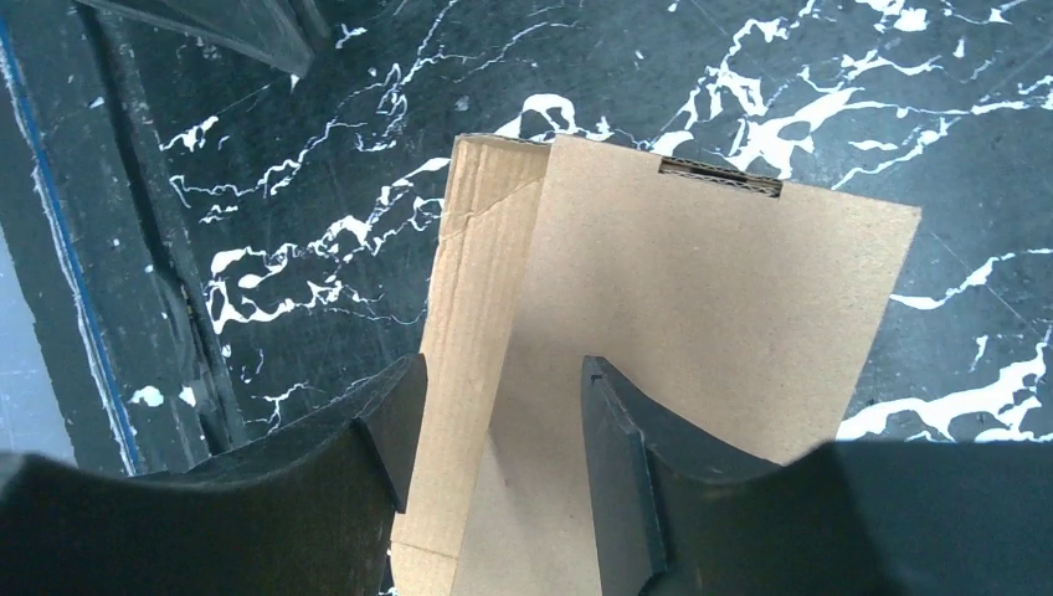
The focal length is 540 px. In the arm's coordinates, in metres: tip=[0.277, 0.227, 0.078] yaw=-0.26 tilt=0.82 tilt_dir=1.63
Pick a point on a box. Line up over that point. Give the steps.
Box: pixel (699, 272)
Spot straight below the gripper: (504, 363)
Error right in the image: about 0.052 m
Error up in the image: about 0.026 m
Image right, in the arm's axes = (cos(yaw), sin(yaw)) = (cos(-0.26), sin(-0.26)) = (0.966, -0.257)
Image up, in the arm's axes = (-sin(yaw), cos(yaw)) = (0.257, 0.966)
Move = error right * image right + error up * image up = 0.052 * (0.966, -0.257) + 0.026 * (0.257, 0.966) = (0.057, 0.012) m
Goal = tip + move = (0.277, 0.227) + (0.057, 0.012) = (0.334, 0.239) m
Distance to move = sqrt(0.057^2 + 0.012^2) = 0.058 m
Already lined up (within 0.02 m)? 0.058 >= 0.02, so no
